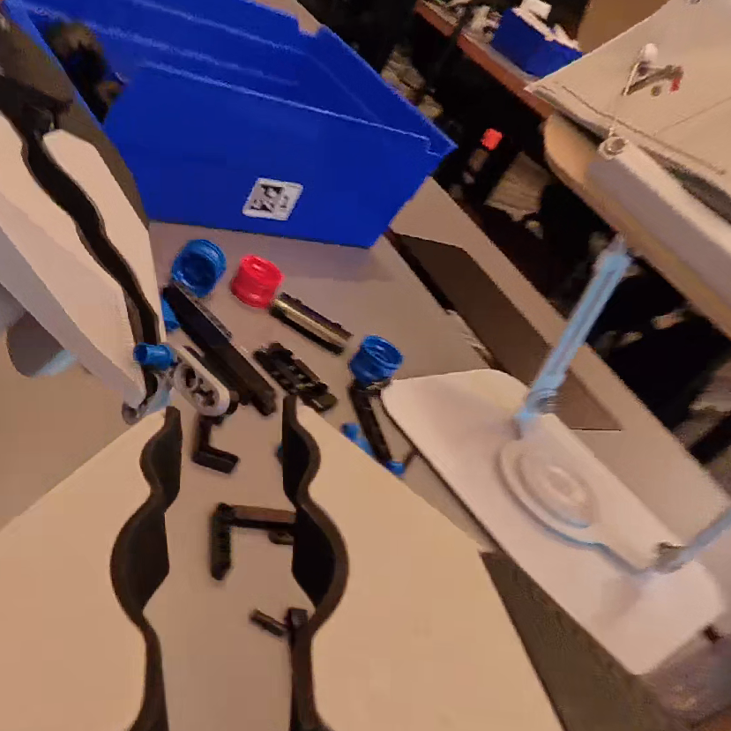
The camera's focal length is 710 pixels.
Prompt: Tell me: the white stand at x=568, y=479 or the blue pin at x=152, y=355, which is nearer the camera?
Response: the blue pin

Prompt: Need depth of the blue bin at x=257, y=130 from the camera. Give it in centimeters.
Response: 49.3 cm

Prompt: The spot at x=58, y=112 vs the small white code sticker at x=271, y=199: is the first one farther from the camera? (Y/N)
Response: N

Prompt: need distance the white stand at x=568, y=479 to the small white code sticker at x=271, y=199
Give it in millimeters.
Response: 289 mm

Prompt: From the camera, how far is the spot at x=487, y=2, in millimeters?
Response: 2591 mm

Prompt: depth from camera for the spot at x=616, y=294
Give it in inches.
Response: 98.3 in

